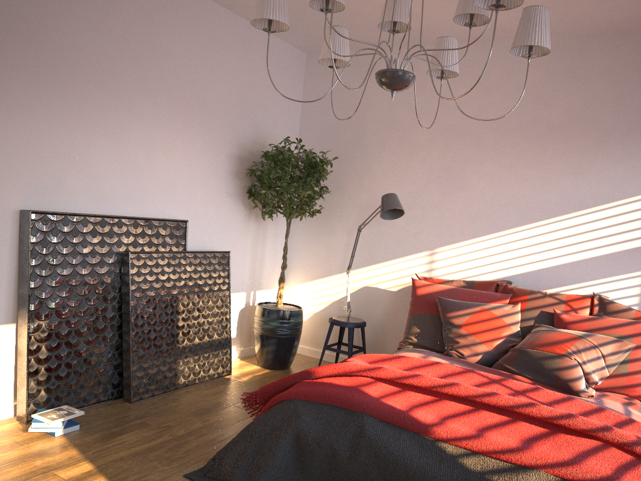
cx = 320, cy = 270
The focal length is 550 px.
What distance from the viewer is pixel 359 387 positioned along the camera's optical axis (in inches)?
110

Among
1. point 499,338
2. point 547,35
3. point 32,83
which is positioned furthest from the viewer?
point 499,338

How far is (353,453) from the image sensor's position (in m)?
2.55

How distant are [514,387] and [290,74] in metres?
3.62

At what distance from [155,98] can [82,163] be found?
2.47 feet

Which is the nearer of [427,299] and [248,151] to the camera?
[427,299]

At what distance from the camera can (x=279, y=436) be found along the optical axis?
272 centimetres

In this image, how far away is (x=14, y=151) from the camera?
122 inches

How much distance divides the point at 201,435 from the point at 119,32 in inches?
103

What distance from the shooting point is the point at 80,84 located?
3.39 m

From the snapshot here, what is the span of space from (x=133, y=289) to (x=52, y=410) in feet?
2.96

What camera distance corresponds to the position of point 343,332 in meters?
5.07

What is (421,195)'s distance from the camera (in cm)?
480

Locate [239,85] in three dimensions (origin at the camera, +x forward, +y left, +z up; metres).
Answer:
(4.61, 0.67, 1.54)

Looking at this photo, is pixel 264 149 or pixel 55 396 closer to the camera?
pixel 55 396

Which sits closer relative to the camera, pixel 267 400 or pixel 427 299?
pixel 267 400

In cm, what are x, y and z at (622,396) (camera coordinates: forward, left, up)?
(329, -179, -74)

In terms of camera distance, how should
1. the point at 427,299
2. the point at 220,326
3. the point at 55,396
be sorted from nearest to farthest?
the point at 55,396, the point at 427,299, the point at 220,326

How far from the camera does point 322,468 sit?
2.63m

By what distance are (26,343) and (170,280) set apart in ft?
3.52

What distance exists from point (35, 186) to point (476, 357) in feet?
9.58

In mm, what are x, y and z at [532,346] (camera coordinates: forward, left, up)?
(3452, -1320, -467)

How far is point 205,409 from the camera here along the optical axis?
12.3 ft
